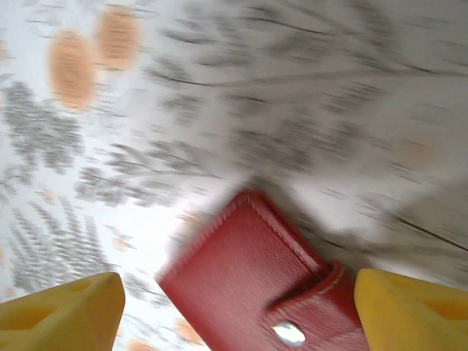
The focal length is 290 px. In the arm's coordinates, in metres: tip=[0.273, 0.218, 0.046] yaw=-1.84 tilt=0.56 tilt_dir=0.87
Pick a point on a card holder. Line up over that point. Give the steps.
Card holder: pixel (245, 281)
Spot straight below the gripper: (266, 255)
Offset right in the image ≈ -0.009 m
Offset up in the image ≈ -0.014 m
Image right, in the arm's axes = (cos(yaw), sin(yaw)) = (cos(-1.84), sin(-1.84)) = (-0.266, -0.964)
Image up, in the arm's axes = (-sin(yaw), cos(yaw)) = (0.964, -0.266)
Move = offset right * image right + offset up * image up = -0.009 * (-0.266, -0.964) + (-0.014) * (0.964, -0.266) = (-0.011, 0.012) m
Target = tip + move = (0.273, 0.218) + (-0.011, 0.012) = (0.262, 0.230) m
Length of the move = sqrt((-0.011)^2 + 0.012^2) = 0.016 m
Lined up already (within 0.02 m)? 0.016 < 0.02, so yes
